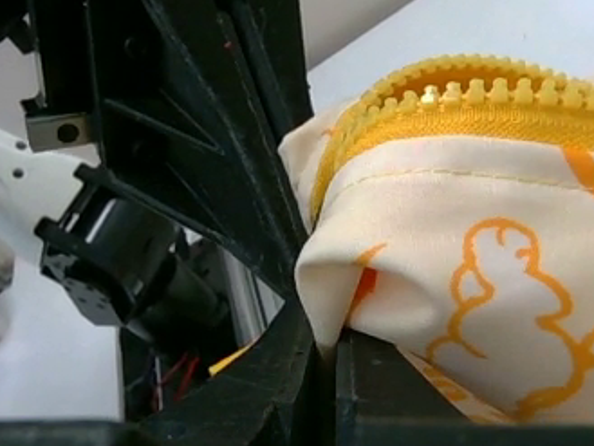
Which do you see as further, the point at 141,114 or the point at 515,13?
the point at 515,13

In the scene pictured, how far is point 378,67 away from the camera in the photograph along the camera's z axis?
2.250 ft

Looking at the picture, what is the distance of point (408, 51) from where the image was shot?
2.209ft

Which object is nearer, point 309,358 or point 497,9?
point 309,358

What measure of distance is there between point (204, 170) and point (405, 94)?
0.068 metres

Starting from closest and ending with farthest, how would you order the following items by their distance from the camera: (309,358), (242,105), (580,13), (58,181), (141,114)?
(309,358) < (242,105) < (141,114) < (58,181) < (580,13)

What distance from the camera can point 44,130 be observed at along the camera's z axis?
0.206 meters

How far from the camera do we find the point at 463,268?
0.109m

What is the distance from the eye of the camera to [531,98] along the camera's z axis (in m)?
0.119

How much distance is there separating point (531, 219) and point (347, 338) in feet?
0.117

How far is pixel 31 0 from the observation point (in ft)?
0.635

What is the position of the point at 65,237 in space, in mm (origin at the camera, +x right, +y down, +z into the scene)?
(-143, 9, 456)

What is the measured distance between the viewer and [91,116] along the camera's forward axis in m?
0.209

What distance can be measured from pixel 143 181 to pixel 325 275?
95mm

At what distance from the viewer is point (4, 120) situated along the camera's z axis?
761 millimetres

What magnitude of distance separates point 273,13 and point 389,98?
5.3 centimetres

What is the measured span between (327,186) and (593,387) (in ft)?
0.206

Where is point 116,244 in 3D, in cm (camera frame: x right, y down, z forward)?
(-11.4, 1.3, 46.3)

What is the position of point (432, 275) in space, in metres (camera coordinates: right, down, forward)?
(0.021, 0.008, 0.108)

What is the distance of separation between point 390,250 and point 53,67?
0.131m

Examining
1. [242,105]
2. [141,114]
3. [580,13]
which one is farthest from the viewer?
[580,13]

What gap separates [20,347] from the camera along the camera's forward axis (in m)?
0.709

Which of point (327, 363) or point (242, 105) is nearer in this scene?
point (327, 363)
